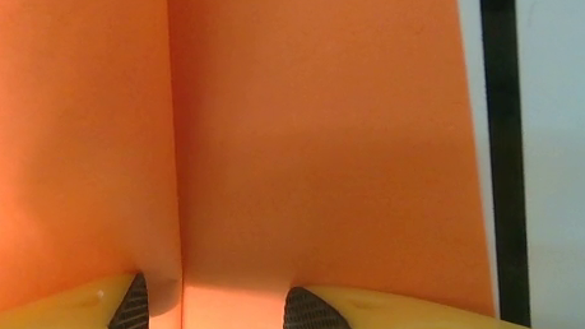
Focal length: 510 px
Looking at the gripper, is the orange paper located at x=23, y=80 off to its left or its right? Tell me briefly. I'd say left.
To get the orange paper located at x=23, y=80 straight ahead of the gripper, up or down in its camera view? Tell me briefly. That's a move up.
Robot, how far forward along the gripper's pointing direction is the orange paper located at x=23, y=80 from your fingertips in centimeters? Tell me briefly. Roughly 1.0 centimetres ahead of the tips.
